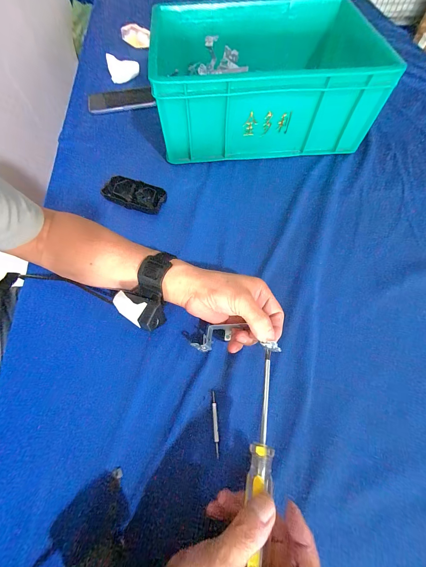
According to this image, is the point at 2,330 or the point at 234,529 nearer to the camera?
the point at 234,529

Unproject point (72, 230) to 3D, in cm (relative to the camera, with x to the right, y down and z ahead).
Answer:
(-19.2, -7.2, 32.4)

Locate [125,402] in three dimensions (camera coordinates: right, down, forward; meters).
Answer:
(-0.121, 0.165, 0.330)

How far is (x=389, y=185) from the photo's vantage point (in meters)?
0.460

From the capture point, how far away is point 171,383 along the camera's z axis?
321mm

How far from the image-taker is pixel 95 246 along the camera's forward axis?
31.4 centimetres

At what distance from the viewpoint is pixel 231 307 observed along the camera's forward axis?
0.267m

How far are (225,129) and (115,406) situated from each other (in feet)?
1.623

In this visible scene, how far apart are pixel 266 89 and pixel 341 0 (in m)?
0.358

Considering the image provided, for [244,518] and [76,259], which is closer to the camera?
[244,518]

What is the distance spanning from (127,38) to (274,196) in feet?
2.243

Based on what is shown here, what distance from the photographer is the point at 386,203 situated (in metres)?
0.445

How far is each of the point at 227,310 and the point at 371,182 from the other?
418mm

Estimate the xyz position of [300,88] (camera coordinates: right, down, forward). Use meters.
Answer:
(0.141, -0.315, 0.385)

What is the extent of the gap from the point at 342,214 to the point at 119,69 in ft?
2.203

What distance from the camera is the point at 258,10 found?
50.4cm

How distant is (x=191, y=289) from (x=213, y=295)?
0.033 m

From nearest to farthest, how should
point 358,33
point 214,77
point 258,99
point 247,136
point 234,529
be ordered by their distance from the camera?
point 234,529 < point 214,77 < point 258,99 < point 247,136 < point 358,33

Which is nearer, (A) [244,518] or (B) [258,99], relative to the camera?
(A) [244,518]

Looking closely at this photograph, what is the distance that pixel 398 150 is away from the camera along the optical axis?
49.8 centimetres

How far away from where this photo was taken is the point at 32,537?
0.830 ft

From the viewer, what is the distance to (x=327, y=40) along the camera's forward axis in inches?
21.49

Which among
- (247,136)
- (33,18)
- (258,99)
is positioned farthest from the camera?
(33,18)
